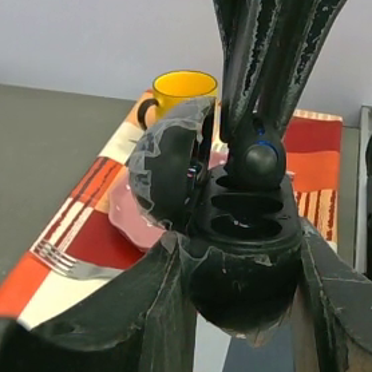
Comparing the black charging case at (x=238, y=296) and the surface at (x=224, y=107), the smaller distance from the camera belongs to the black charging case at (x=238, y=296).
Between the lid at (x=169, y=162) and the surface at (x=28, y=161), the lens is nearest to the lid at (x=169, y=162).
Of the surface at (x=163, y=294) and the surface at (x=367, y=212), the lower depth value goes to the surface at (x=163, y=294).
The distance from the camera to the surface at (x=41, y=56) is 955 mm.
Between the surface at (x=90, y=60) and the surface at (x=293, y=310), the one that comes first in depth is the surface at (x=293, y=310).
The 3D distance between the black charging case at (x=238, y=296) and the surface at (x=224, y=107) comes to 66 mm.
